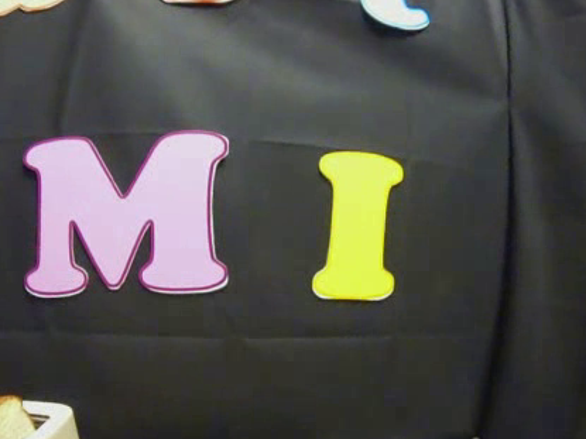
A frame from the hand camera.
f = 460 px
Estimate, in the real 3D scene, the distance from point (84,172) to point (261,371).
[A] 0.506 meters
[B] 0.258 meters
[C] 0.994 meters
[A] 0.506 meters
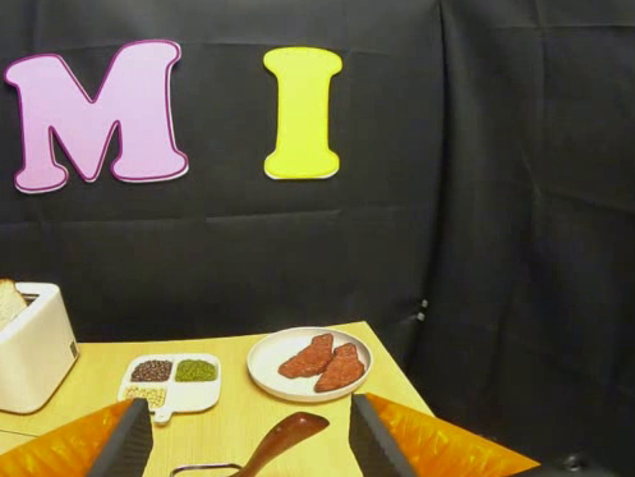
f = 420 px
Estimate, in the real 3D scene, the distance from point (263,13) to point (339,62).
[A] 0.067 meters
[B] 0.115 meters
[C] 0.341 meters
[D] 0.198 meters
[D] 0.198 meters
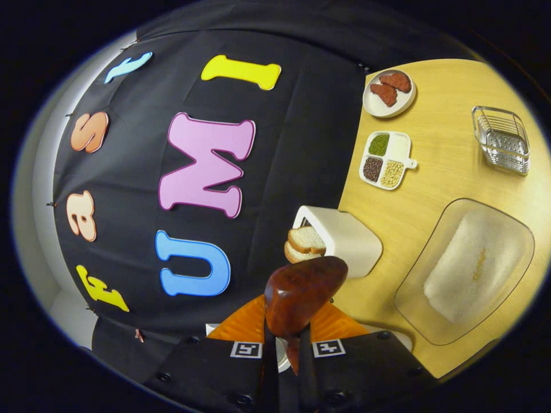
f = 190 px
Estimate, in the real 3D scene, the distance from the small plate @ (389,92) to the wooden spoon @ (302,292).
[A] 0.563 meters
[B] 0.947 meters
[A] 0.563 meters
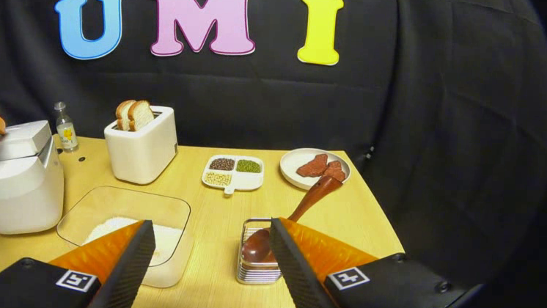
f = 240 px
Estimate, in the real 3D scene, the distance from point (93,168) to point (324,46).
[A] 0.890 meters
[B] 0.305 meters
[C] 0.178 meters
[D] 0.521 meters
[A] 0.890 meters
